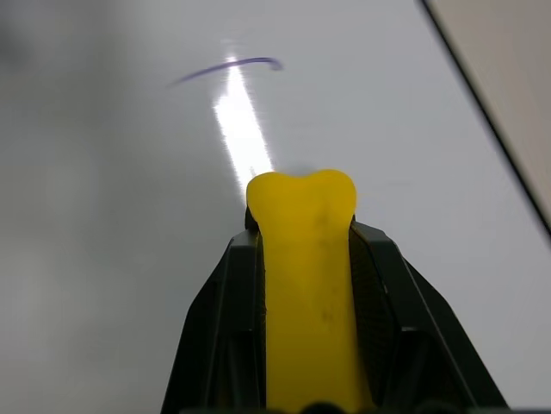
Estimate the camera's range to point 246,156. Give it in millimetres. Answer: 128mm
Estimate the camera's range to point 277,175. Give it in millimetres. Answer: 102mm
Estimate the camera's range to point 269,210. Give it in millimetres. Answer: 95mm
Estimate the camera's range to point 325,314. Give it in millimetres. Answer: 83mm
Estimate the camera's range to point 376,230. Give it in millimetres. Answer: 91mm
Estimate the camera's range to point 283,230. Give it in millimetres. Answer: 92mm
